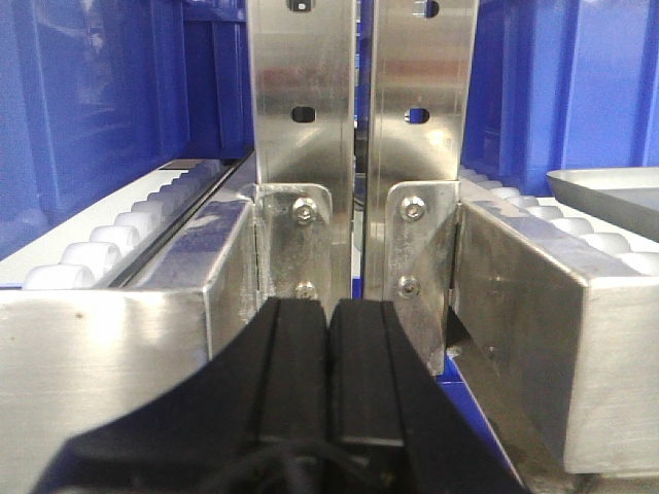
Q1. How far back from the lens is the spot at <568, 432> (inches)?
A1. I'd estimate 6.5 in.

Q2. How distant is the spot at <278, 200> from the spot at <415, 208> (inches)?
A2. Somewhere around 2.6 in.

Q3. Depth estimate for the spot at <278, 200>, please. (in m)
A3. About 0.236 m.

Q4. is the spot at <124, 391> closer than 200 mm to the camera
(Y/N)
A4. Y

